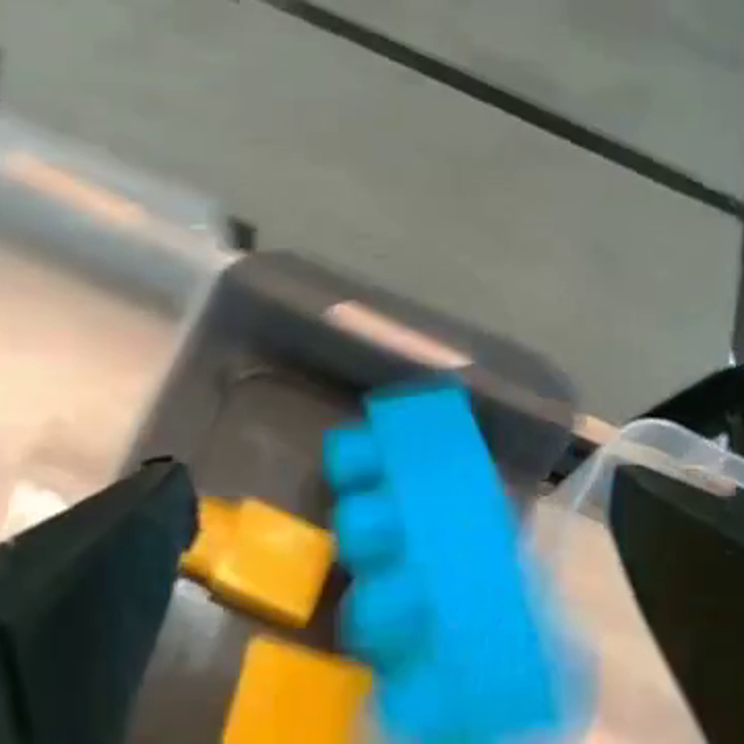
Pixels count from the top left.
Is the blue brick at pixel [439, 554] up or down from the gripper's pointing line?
down
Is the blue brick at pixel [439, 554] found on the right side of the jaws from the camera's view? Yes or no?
Yes.
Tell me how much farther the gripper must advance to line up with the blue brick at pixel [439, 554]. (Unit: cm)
7.4
